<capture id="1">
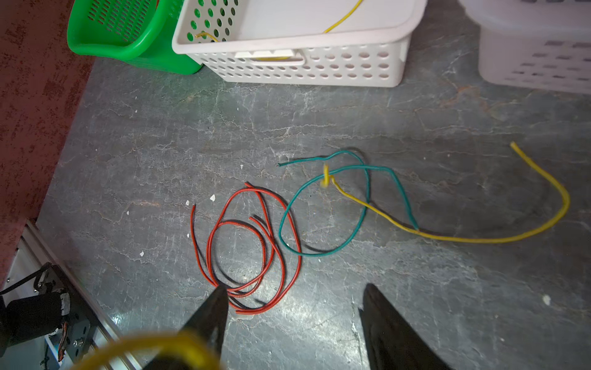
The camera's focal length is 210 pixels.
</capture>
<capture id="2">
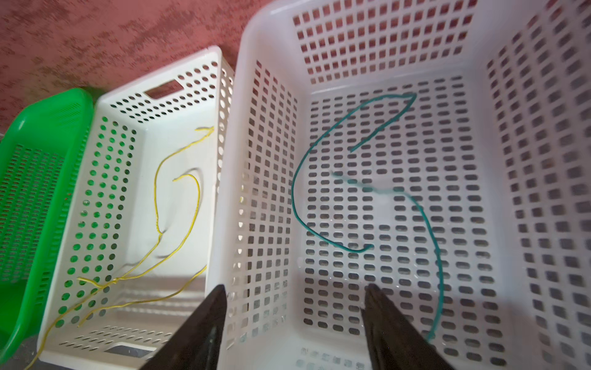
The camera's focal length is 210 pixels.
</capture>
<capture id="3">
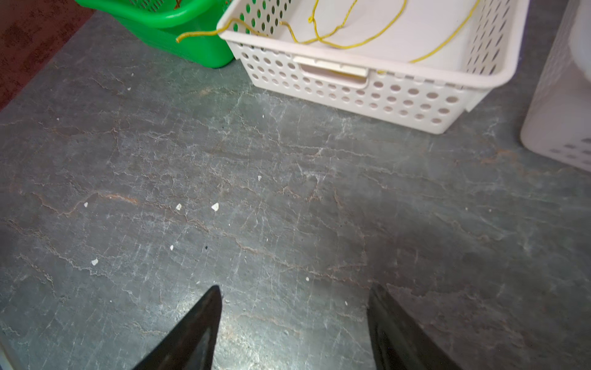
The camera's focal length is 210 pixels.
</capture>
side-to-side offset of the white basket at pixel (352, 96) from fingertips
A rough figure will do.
That's 61 millimeters right.
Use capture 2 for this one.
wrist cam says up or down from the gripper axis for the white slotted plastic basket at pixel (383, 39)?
Up, in the camera frame.
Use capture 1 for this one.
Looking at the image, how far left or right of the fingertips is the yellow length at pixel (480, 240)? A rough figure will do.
About 150 millimeters right.
